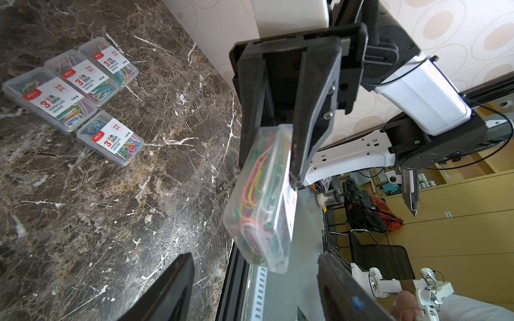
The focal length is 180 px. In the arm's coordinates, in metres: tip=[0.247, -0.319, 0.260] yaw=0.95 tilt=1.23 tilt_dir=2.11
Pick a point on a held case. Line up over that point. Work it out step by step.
Held case: pixel (258, 211)
Going straight down, the gripper lands at: (254, 262)
Offset right in the image ≈ -0.023 m (measured in the arm's xy plane; from this camera angle, the point appears right of the landing spot)
Offset up in the image ≈ 0.015 m
Image right, in the arm's axes = (cos(yaw), sin(yaw)) = (cos(0.95), sin(0.95)) = (0.582, 0.813)
Image up, in the arm's axes = (-sin(yaw), cos(yaw)) = (-0.813, 0.582)
Move = offset right * image right + offset up * image up = -0.023 * (0.582, 0.813) + 0.015 * (-0.813, 0.582) = (-0.026, -0.010) m
Goal = tip + move = (0.247, -0.319) + (-0.026, -0.010) = (0.221, -0.329) m
Length of the move = sqrt((-0.026)^2 + (-0.010)^2) = 0.028 m
Lined up to begin with (within 0.02 m)? 0.028 >= 0.02, so no
